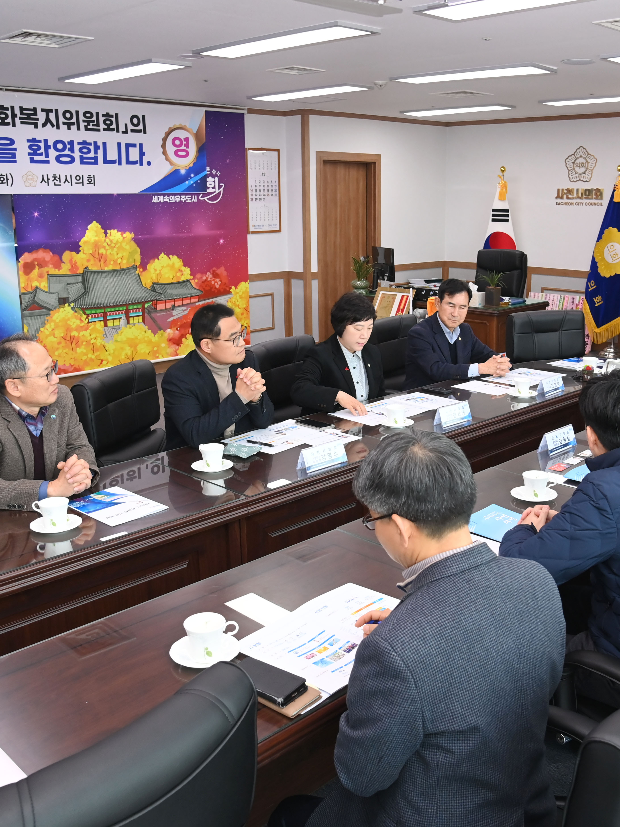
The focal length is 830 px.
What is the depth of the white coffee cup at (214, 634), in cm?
183.2
